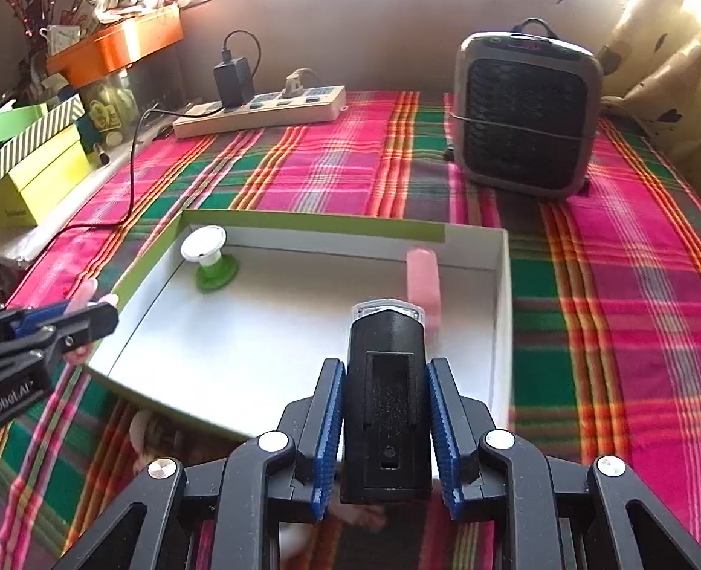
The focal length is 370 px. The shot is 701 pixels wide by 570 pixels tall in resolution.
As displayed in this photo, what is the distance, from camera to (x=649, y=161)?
32.1 cm

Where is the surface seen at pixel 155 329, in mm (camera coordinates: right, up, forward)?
(-137, -32, 235)

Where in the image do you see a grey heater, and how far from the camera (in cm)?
[526, 112], 23.3 cm

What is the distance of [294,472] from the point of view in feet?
0.247

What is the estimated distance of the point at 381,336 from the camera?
0.389 feet

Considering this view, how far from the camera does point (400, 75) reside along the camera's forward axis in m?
0.531

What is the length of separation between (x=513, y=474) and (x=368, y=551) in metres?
0.108

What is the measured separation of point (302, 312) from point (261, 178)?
0.612 feet

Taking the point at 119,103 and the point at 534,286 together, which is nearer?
the point at 534,286

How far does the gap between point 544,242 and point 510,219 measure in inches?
1.37

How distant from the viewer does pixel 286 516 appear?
0.225ft

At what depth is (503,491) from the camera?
0.065 meters

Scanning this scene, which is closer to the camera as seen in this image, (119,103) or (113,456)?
(113,456)

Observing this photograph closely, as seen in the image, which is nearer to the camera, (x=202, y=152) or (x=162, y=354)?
(x=162, y=354)

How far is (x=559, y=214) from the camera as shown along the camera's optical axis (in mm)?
263

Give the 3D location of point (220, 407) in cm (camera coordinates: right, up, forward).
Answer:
(-7.3, -6.8, 19.1)

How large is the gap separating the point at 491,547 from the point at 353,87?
63.2 cm

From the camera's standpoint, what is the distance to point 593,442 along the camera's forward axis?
147 millimetres
